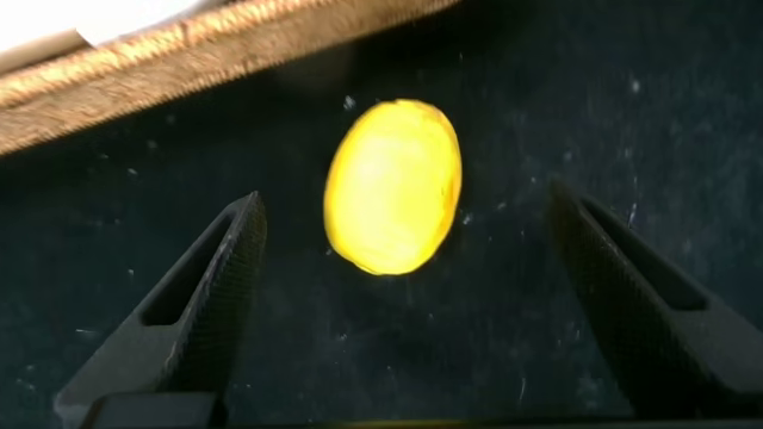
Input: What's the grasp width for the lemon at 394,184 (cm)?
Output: Around 5.6cm, I'd say.
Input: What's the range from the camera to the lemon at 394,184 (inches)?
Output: It's roughly 6.1in from the lens.
